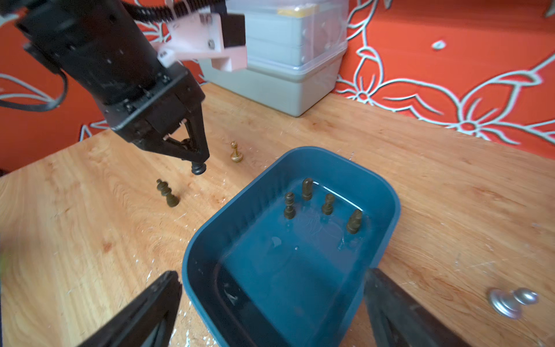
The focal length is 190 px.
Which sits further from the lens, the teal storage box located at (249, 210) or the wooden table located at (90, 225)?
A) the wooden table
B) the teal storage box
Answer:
A) the wooden table
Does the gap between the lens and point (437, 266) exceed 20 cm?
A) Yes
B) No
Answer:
A) Yes
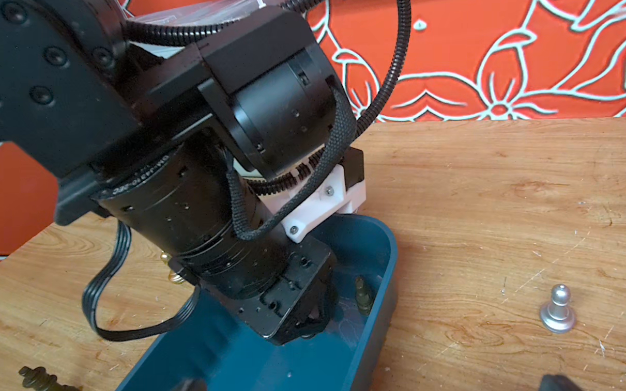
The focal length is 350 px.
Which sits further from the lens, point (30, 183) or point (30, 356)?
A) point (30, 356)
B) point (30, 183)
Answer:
B) point (30, 183)
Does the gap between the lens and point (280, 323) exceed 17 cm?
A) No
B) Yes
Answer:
B) Yes
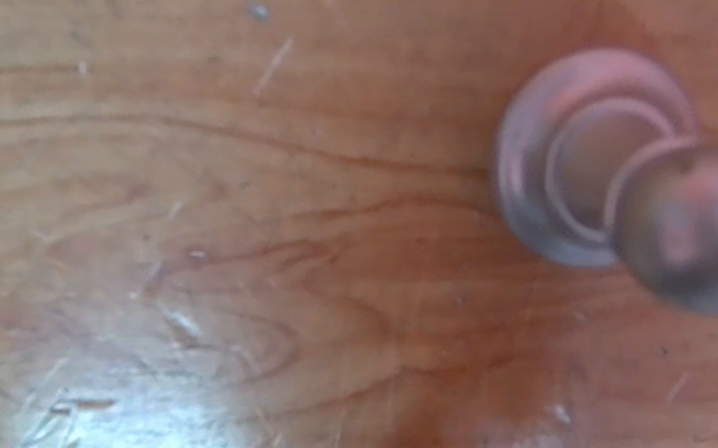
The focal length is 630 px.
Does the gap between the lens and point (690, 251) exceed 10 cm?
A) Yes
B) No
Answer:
B) No
